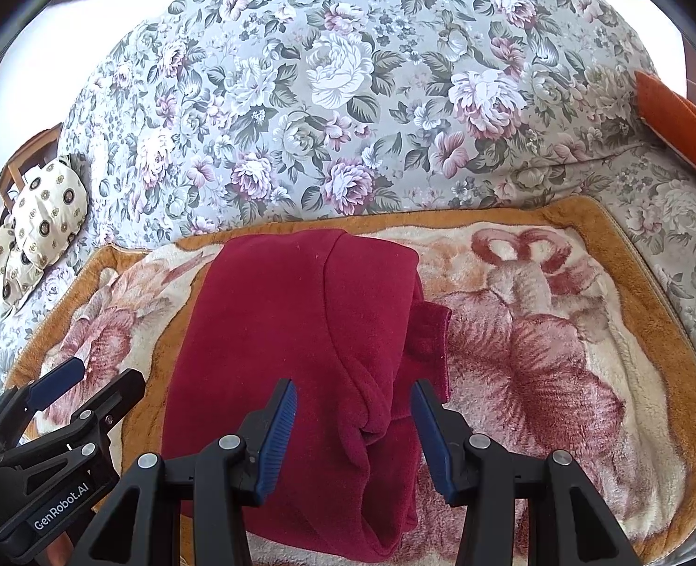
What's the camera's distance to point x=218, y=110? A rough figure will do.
I'd say 402 millimeters.
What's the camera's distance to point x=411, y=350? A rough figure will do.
I'd say 174 millimeters.
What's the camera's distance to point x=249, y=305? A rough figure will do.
I'd say 205 millimeters.
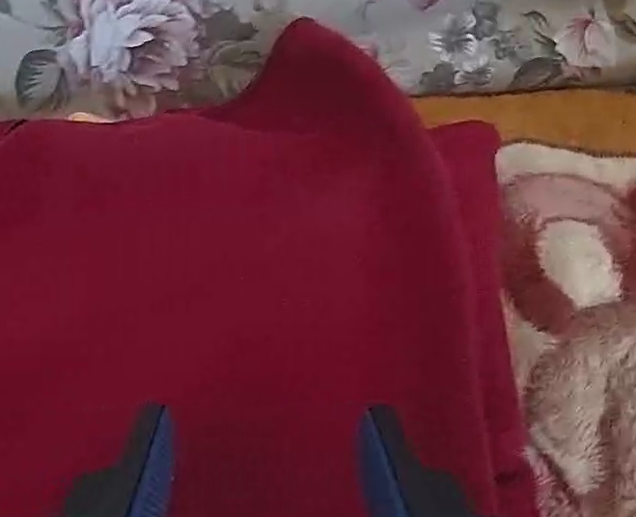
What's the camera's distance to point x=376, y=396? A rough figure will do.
I'd say 160 millimeters.
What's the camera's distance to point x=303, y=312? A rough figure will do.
I'd say 178 millimeters.
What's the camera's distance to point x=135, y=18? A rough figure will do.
I'd say 272 millimeters.
